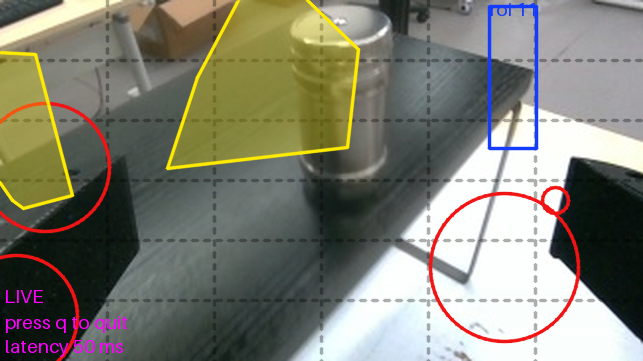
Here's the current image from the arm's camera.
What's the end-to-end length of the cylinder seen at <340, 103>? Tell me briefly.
83 millimeters or so.
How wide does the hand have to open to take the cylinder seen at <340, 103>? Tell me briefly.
Just about 36 millimeters.
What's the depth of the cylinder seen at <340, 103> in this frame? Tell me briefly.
Depth: 170 millimeters.
